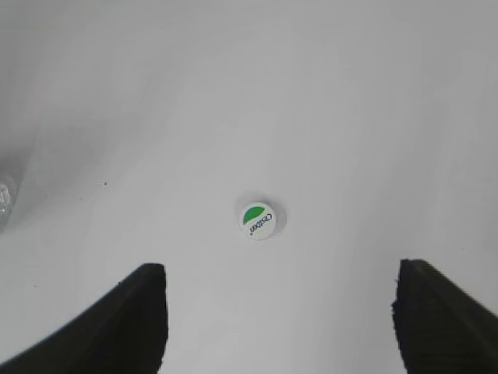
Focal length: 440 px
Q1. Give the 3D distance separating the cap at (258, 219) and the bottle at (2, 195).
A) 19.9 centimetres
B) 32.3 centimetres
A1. A

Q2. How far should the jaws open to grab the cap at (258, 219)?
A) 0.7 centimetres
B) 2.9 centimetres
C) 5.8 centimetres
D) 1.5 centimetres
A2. B

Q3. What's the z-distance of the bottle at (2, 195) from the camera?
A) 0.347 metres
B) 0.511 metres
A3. A

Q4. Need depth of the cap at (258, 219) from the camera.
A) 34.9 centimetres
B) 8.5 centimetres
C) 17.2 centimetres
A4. A

